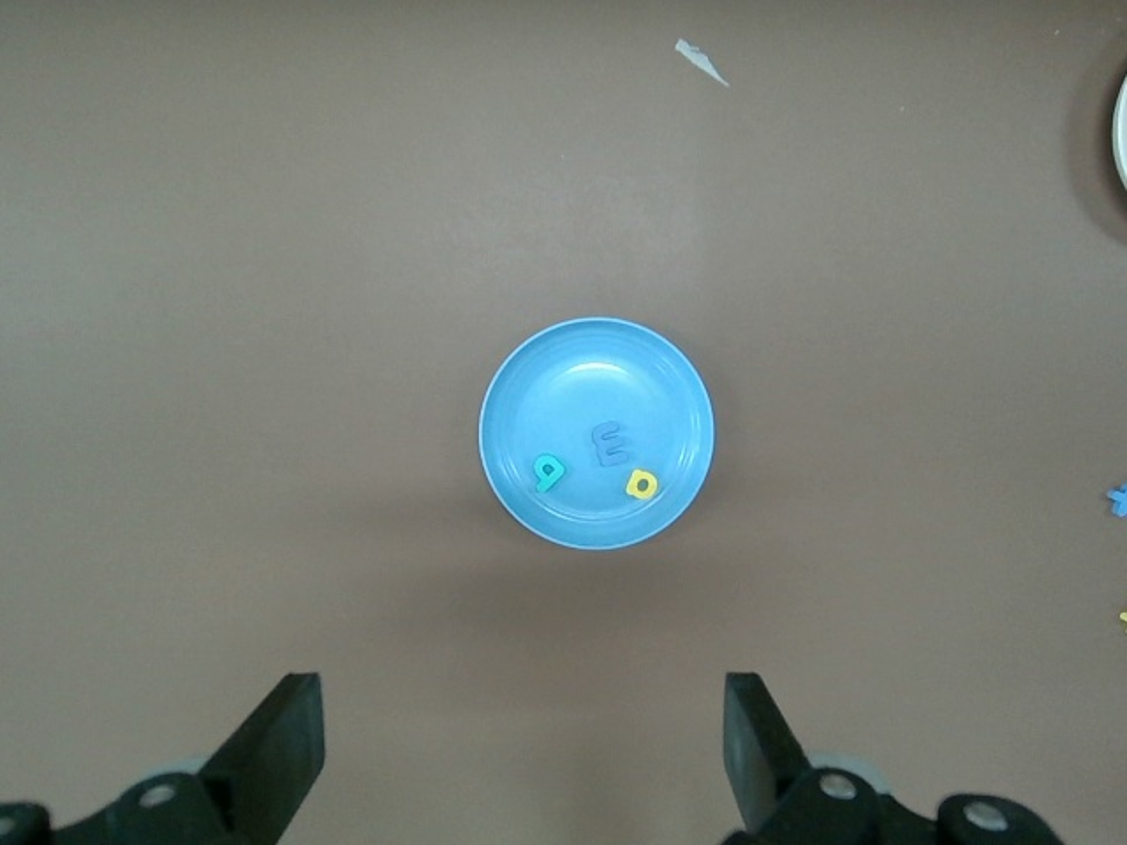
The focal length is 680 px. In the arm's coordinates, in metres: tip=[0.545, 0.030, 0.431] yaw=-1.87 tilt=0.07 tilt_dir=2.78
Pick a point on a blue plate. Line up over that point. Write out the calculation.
Blue plate: pixel (596, 412)
Spot straight below the gripper: (559, 423)
Error right in the image ≈ 0.032 m
Error up in the image ≈ 0.008 m
Image right, in the arm's axes = (cos(yaw), sin(yaw)) = (cos(-1.87), sin(-1.87)) = (-0.295, -0.956)
Image up, in the arm's axes = (-sin(yaw), cos(yaw)) = (0.956, -0.295)
Move = error right · image right + error up · image up = 0.032 · (-0.295, -0.956) + 0.008 · (0.956, -0.295) = (-0.002, -0.033) m
Goal = tip + move = (0.545, 0.030) + (-0.002, -0.033) = (0.543, -0.003) m
Distance to move = √((-0.002)² + (-0.033)²) = 0.033 m
Lined up to begin with (within 0.02 m)? 0.033 ≥ 0.02, so no
